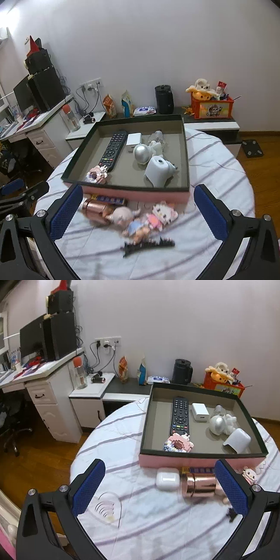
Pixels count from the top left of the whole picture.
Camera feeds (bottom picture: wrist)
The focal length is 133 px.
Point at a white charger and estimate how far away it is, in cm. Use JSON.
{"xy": [200, 411], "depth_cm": 34.6}
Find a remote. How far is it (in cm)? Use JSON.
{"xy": [179, 416], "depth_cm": 33.6}
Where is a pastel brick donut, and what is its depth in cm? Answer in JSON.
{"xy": [179, 445], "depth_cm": 26.5}
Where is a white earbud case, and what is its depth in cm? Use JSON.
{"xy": [167, 478], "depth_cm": 21.8}
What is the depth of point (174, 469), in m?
0.234
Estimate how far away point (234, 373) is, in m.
1.043
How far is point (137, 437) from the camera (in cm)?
29.9
